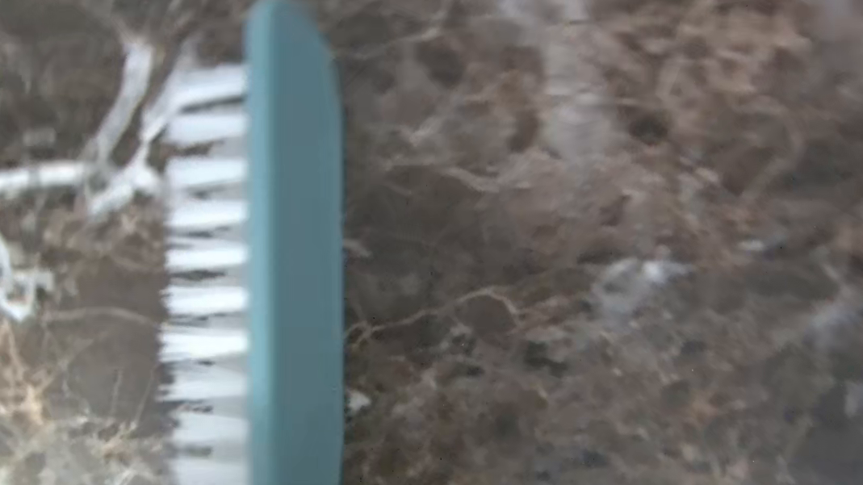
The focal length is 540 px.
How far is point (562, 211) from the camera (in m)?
0.105
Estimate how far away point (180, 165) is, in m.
0.104
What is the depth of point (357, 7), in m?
0.106
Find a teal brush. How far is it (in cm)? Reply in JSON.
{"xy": [259, 370], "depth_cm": 8.6}
